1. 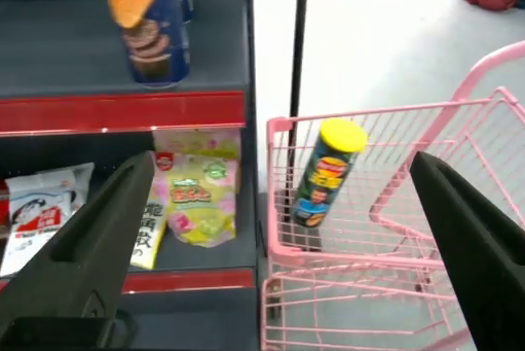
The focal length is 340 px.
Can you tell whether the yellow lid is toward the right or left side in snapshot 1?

Right.

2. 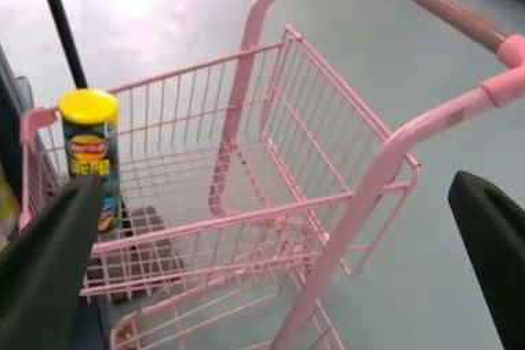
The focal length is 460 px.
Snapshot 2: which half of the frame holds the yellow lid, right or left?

Left.

